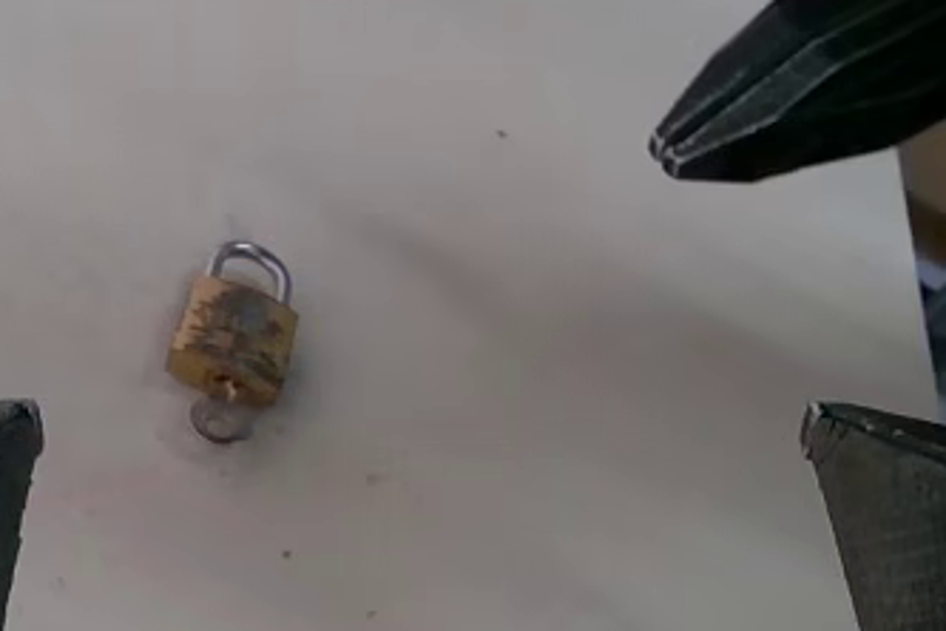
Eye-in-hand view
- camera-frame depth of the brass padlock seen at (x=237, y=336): 219 millimeters
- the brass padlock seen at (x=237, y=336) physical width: 22 millimeters
